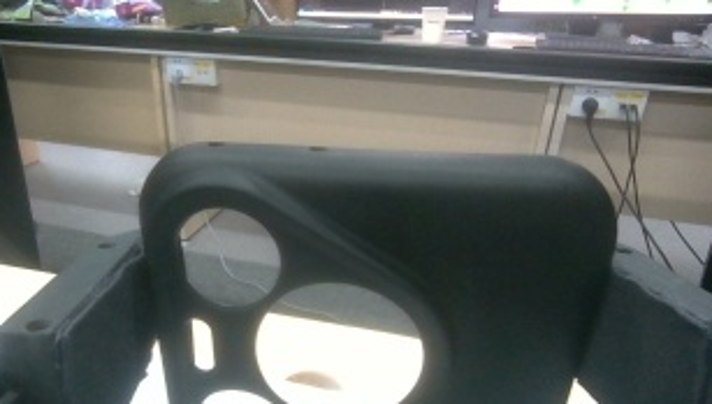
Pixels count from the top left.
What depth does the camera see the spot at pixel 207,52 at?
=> Roughly 103.0 centimeters.
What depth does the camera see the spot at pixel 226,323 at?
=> Roughly 8.6 centimeters.
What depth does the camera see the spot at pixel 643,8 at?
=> Roughly 160.4 centimeters.
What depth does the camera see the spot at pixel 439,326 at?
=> Roughly 8.5 centimeters.
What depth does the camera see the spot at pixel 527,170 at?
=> Roughly 8.2 centimeters.
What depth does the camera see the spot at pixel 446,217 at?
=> Roughly 8.1 centimeters.
